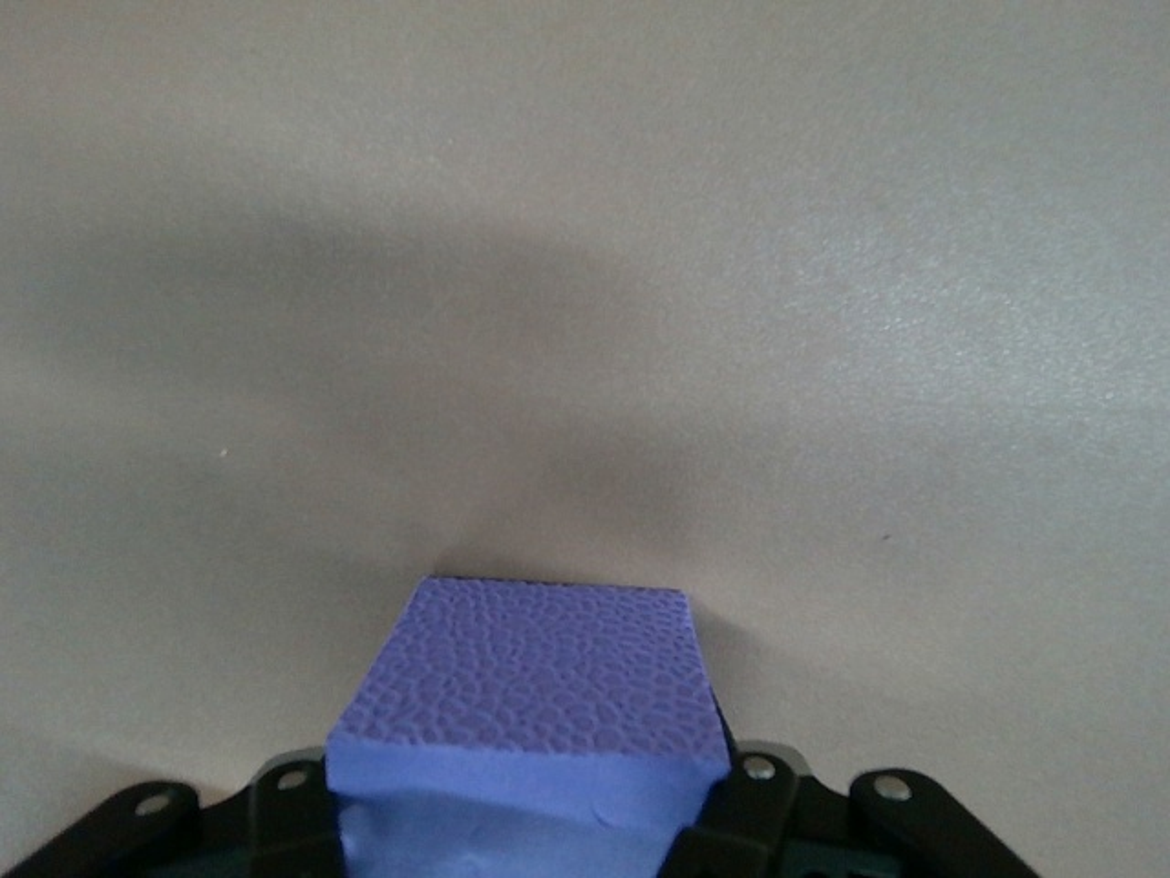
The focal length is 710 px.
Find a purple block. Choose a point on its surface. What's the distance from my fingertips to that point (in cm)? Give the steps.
Where the fingertips would meet: at (542, 699), depth: about 16.4 cm
Purple block: at (554, 703), depth: about 11.3 cm
Forward = object depth - fingertip depth = 11.3 - 16.4 = -5.1 cm
Right of the fingertips: about 0.5 cm
Down from the fingertips: about -1.8 cm
Straight-line distance = sqrt(forward^2 + right^2 + down^2) = sqrt((-5.1)^2 + 0.5^2 + (-1.8)^2) = 5.4 cm
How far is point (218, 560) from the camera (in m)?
0.165
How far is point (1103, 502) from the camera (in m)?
0.149
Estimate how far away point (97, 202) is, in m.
0.152
